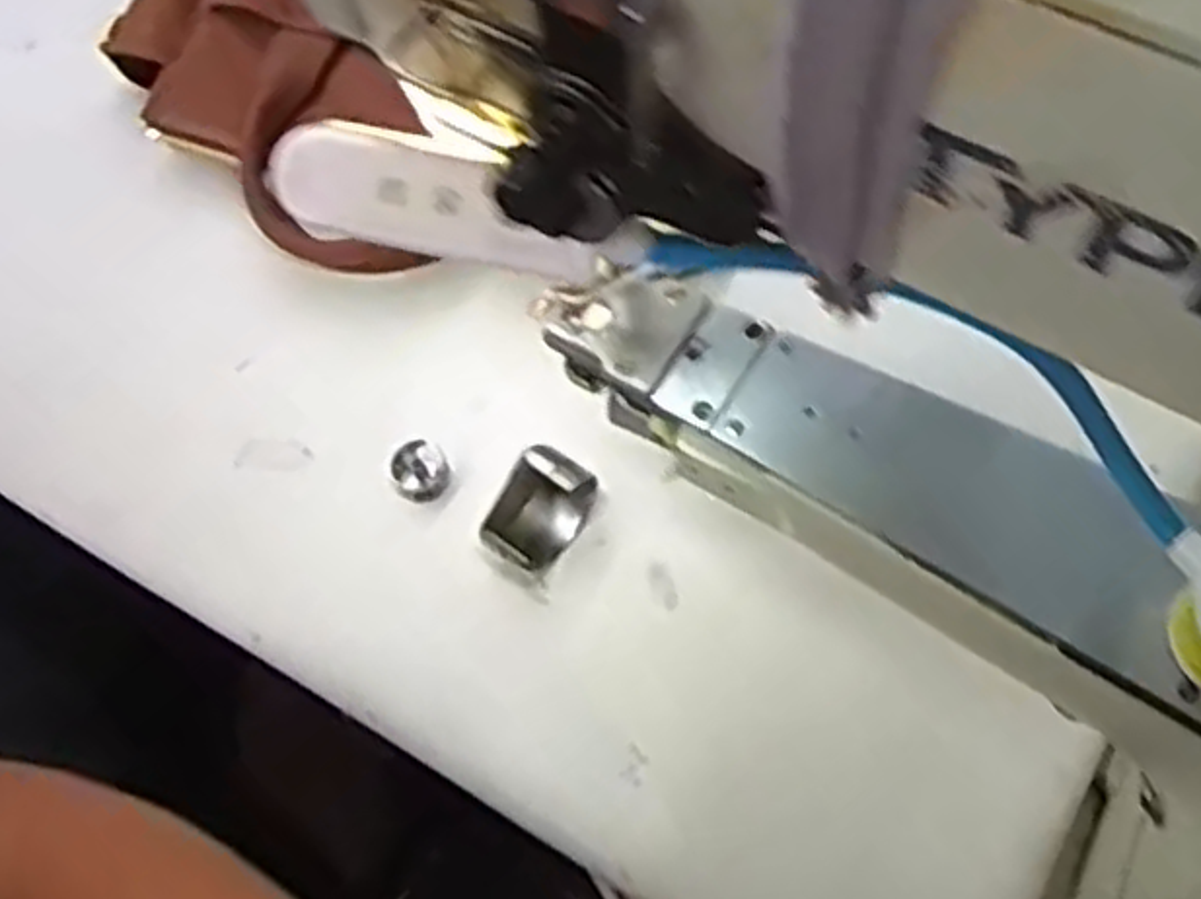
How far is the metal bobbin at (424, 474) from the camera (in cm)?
51.2
